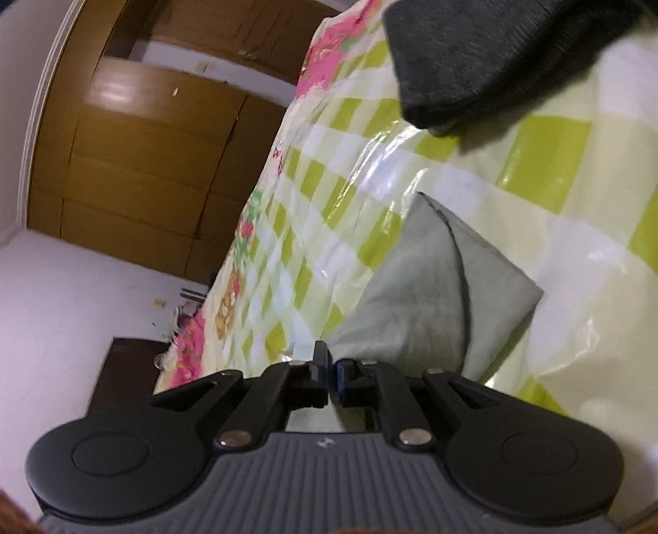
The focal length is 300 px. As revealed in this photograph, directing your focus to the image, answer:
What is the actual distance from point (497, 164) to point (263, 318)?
43.4 cm

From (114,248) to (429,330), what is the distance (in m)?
2.849

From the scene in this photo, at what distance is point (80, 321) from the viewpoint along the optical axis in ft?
5.118

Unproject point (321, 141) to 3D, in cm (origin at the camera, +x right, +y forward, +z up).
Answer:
(-0.5, 43.2, 20.1)

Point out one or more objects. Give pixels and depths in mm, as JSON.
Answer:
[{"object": "pants", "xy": [411, 296], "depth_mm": 144}]

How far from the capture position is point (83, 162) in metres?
1.783

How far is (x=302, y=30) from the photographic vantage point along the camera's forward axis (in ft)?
6.968

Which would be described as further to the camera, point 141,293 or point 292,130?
point 141,293

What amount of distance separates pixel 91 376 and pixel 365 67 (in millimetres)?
1897

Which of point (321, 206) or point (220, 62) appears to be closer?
point (321, 206)

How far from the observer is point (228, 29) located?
1965mm

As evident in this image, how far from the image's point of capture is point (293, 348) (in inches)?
14.81

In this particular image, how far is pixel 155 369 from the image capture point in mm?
1487

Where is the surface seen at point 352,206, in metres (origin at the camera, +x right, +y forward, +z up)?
(0.028, 0.313, 0.070)

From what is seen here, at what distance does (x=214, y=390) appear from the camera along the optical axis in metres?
0.075

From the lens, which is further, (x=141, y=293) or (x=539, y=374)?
(x=141, y=293)

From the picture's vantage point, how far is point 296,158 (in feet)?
1.675

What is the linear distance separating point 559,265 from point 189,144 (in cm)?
242.0
